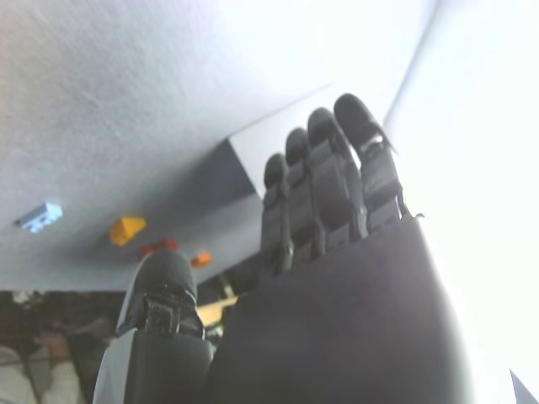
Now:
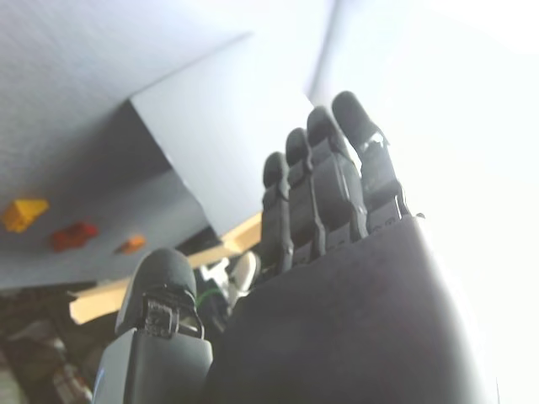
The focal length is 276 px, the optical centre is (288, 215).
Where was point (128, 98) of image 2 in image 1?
[227, 138]
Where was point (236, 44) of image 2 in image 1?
[323, 90]
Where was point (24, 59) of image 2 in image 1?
[157, 108]
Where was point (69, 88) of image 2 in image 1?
[184, 130]
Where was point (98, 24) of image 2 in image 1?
[217, 80]
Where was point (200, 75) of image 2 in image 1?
[290, 118]
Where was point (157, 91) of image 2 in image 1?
[252, 132]
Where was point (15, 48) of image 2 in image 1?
[153, 100]
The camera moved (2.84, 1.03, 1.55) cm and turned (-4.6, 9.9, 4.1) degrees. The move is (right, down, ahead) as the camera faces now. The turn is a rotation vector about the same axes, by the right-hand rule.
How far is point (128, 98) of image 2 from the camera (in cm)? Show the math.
Match in image 1: (227, 138)
Lens distortion: small
With the camera's turn undone = (227, 138) rotated by (4.6, -9.9, -4.1) degrees = (165, 115)
Disparity in x = 165 − 128 = 37 px
Pixels from centre = 165 − 288 = -123 px
Depth = (focal length × move right − pixels from centre × move ahead) ÷ disparity = (276 × 2.84 − (-123) × 1.55) ÷ 37 = (783.84 − (-190.65)) ÷ 37 = 974.49 ÷ 37 = 26.3 cm
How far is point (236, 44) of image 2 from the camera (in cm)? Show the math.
Match in image 1: (323, 90)
Lens distortion: small
With the camera's turn undone = (323, 90) rotated by (4.6, -9.9, -4.1) degrees = (265, 62)
Disparity in x = 265 − 236 = 29 px
Pixels from centre = 265 − 288 = -23 px
Depth = (focal length × move right − pixels from centre × move ahead) ÷ disparity = (276 × 2.84 − (-23) × 1.55) ÷ 29 = (783.84 − (-35.65)) ÷ 29 = 819.49 ÷ 29 = 28.3 cm
